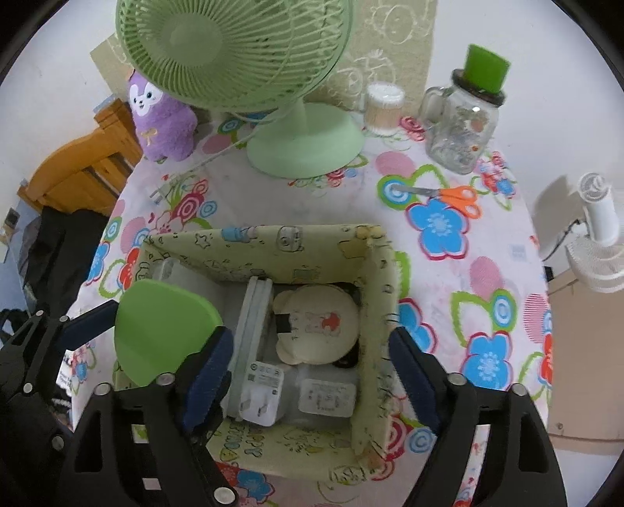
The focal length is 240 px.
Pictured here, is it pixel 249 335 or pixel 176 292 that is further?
pixel 249 335

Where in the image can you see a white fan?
(597, 242)

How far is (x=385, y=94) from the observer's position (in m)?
0.26

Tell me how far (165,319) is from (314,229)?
4.20 inches

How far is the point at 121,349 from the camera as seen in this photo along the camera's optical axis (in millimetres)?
118

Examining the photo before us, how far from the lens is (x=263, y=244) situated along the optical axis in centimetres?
16.3

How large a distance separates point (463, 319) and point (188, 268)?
270 mm

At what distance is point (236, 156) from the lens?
0.33 meters

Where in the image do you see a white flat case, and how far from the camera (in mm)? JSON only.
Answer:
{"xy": [252, 312], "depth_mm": 188}

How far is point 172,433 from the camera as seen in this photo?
0.05m

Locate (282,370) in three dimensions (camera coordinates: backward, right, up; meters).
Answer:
(-0.156, -0.019, -0.072)

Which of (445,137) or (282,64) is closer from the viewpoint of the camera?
(282,64)

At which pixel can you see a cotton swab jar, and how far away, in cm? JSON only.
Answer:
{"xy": [382, 105], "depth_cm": 27.0}

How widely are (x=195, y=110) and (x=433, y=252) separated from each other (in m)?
0.47

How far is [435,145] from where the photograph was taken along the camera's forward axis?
275 millimetres

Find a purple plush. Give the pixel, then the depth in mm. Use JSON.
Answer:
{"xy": [162, 117], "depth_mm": 274}

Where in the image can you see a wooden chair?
[78,176]

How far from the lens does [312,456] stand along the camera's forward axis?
115mm

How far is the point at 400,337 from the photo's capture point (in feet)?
0.34

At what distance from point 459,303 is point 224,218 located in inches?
11.61

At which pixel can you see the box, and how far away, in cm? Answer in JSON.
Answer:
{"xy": [374, 281], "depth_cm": 15.6}

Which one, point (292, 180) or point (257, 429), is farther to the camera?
point (292, 180)

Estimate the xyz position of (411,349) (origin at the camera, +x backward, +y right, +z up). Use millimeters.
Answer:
(-93, 44, -36)
